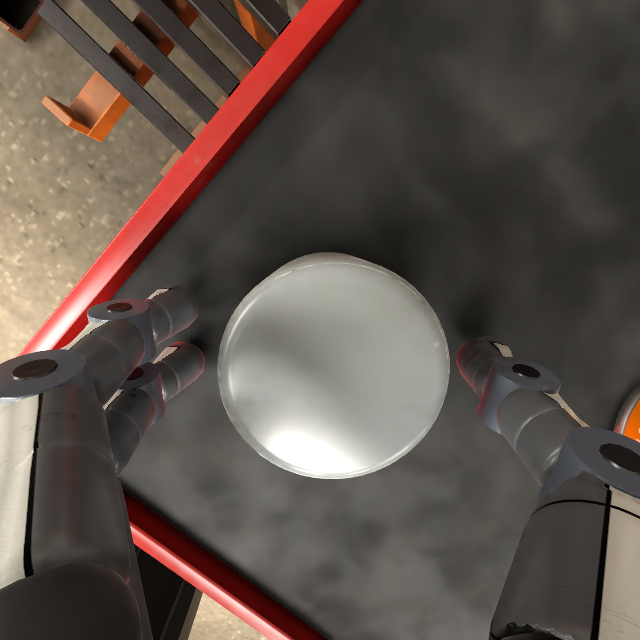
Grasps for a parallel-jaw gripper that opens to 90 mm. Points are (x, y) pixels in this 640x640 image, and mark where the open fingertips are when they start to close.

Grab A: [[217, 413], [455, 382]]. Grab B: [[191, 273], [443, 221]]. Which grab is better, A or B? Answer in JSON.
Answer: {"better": "A", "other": "slips"}

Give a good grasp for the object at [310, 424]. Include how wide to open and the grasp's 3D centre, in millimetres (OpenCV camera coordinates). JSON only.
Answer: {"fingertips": [[210, 361], [450, 328]], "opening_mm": 85, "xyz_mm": [3, 9, 118]}

